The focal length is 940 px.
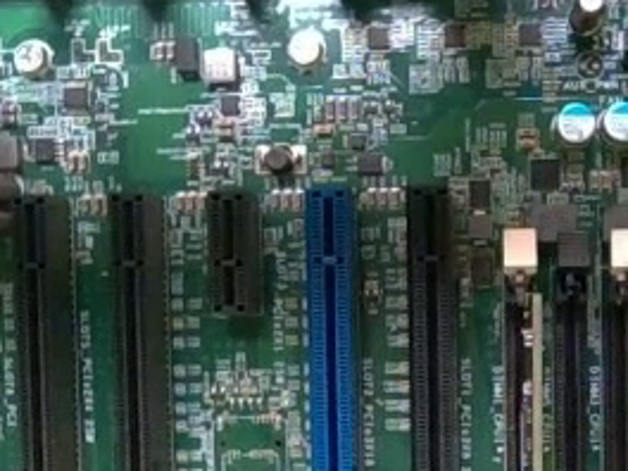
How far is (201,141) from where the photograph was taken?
20.8cm

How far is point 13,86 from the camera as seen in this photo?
8.49 inches

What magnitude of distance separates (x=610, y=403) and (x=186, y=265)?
94 millimetres

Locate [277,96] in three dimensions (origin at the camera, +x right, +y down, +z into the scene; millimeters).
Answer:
(-7, -29, 205)

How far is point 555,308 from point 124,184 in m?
0.095

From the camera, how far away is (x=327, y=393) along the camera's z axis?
192mm

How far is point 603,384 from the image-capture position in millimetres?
187

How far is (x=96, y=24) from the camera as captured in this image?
0.699ft

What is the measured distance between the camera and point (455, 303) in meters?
0.192

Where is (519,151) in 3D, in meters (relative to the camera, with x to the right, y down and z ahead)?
(0.043, -0.018, 0.195)

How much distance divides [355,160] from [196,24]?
0.045 meters

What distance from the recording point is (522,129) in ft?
0.640

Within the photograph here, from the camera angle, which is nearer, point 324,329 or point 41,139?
point 324,329

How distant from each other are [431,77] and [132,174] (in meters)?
0.067

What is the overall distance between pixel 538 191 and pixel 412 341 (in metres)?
0.041

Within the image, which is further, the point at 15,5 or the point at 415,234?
the point at 15,5

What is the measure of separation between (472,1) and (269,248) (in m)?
0.067

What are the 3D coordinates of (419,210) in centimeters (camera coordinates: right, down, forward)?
(2.2, -0.5, 19.2)

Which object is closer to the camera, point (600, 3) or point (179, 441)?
point (600, 3)

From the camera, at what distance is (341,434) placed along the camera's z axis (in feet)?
0.630

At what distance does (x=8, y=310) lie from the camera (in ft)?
0.695
